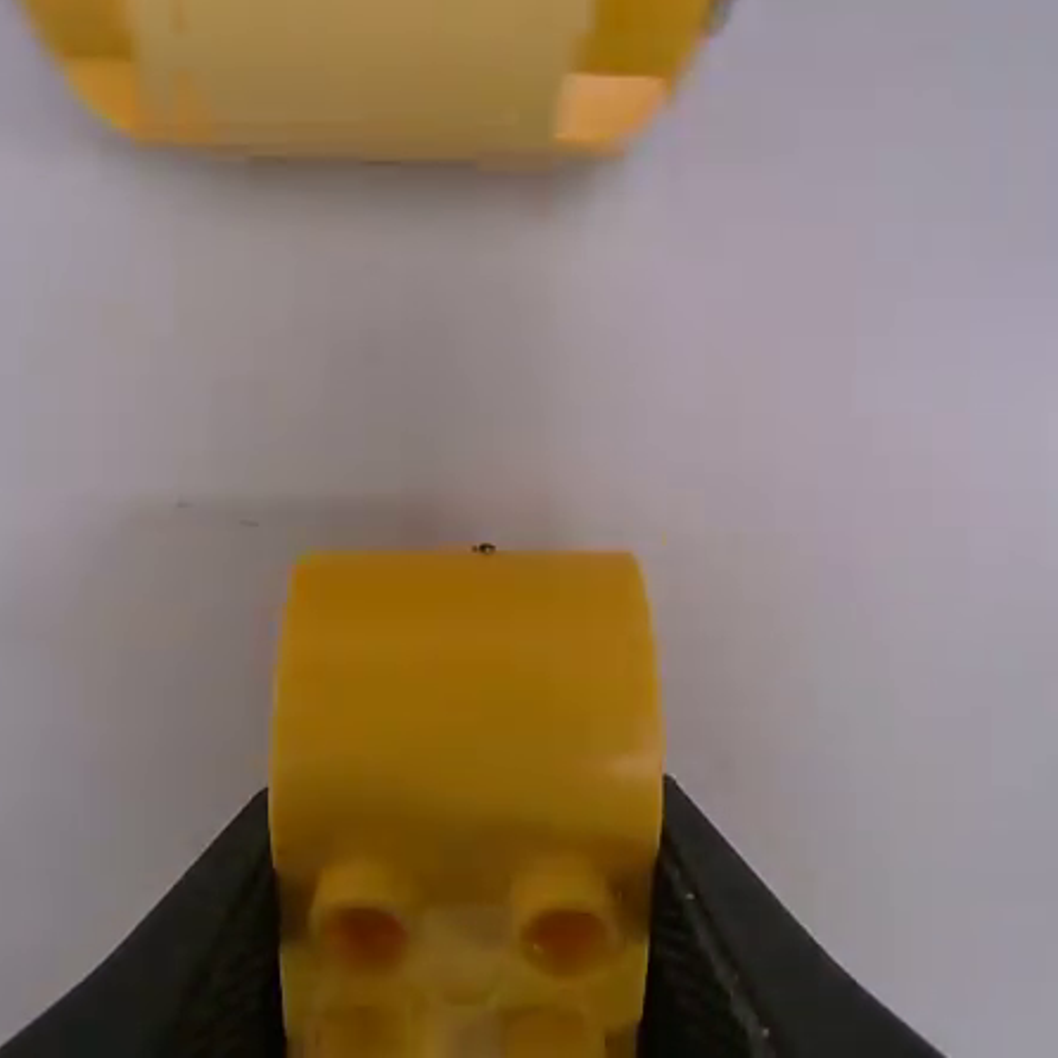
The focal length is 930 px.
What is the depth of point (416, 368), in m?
0.10
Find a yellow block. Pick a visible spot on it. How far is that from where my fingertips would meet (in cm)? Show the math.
Where the fingertips would meet: pixel (463, 833), depth ≈ 9.5 cm
Yellow block: pixel (468, 750), depth ≈ 7.4 cm
Forward = object depth − fingertip depth = 7.4 − 9.5 = -2.1 cm
Right of the fingertips ≈ 0.0 cm
Down from the fingertips ≈ -1.4 cm
Distance = √(forward² + right² + down²) = √((-2.1)² + 0.0² + (-1.4)²) = 2.5 cm
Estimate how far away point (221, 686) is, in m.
0.11
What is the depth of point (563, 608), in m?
0.08
